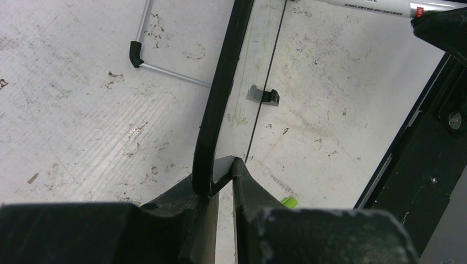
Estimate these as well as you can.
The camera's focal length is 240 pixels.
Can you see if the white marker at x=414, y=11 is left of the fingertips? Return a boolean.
false

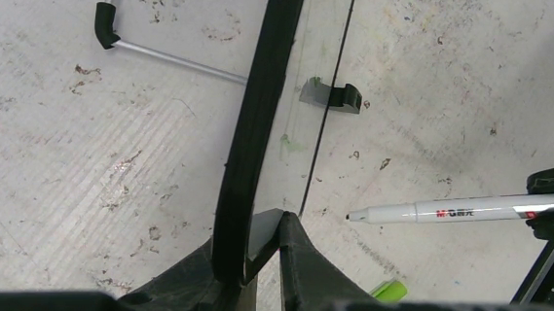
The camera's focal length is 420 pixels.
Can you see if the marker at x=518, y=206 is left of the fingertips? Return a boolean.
false

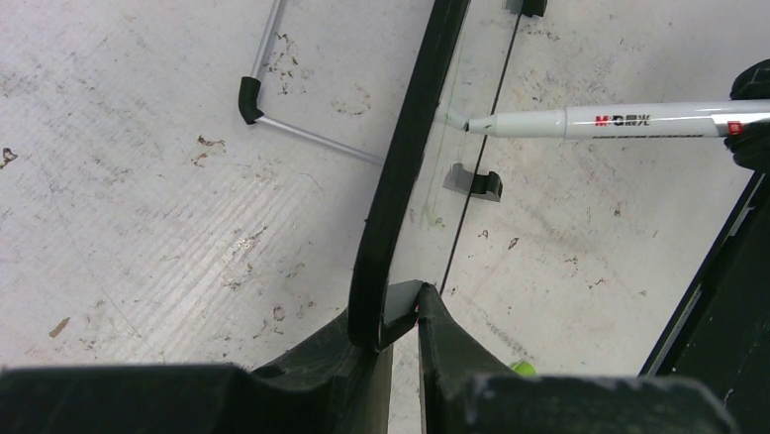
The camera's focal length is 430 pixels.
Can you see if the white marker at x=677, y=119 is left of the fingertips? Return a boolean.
false

